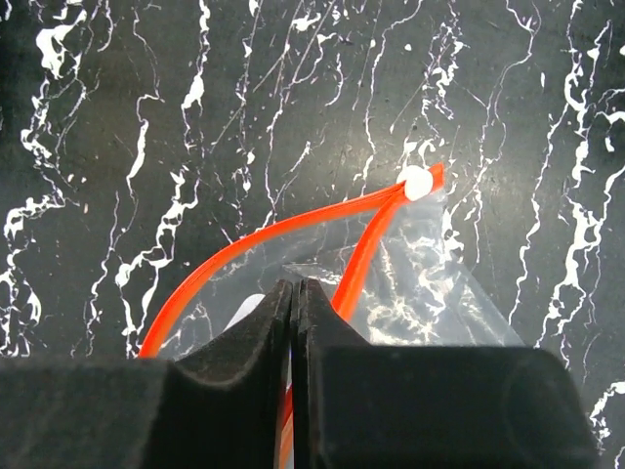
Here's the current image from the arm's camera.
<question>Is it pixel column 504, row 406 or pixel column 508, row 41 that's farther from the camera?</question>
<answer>pixel column 508, row 41</answer>
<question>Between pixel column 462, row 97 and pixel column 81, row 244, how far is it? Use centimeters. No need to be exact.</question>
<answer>33</answer>
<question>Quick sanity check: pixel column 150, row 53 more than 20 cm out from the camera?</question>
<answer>yes</answer>
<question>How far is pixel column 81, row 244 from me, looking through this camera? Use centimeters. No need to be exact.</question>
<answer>36</answer>
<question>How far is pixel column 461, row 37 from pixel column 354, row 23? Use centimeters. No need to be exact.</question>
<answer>8</answer>
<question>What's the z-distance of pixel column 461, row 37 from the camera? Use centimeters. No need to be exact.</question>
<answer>31</answer>
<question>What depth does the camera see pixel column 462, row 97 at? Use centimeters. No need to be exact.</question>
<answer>32</answer>
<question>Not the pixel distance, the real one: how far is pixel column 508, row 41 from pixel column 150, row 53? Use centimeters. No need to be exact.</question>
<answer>28</answer>
